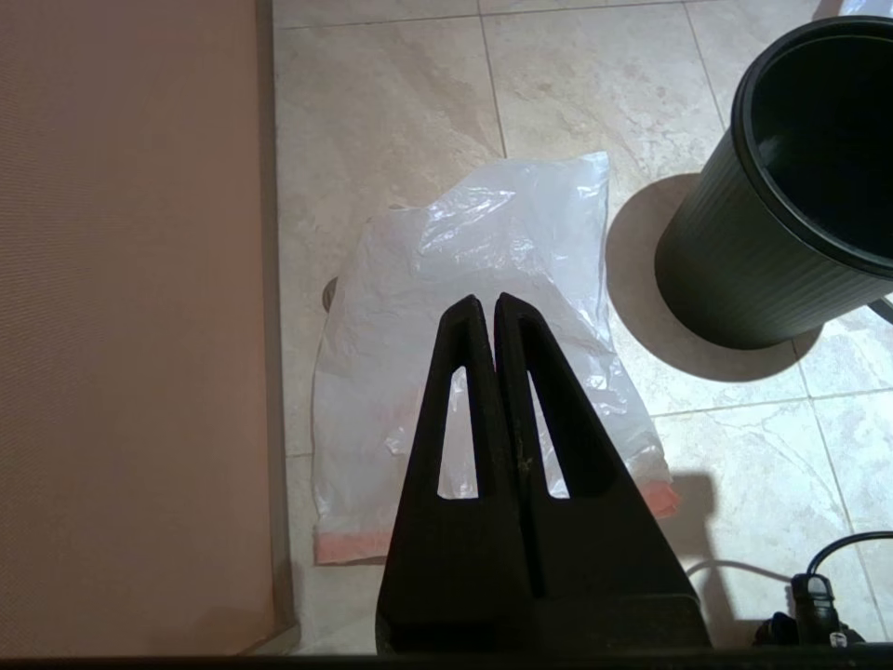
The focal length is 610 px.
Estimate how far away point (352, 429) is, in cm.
57.7
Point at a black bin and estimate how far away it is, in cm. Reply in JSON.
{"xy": [858, 198], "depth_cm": 65.1}
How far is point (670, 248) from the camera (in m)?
0.684
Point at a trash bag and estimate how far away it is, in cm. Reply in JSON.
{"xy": [506, 235], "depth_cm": 54.6}
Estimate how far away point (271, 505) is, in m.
0.572
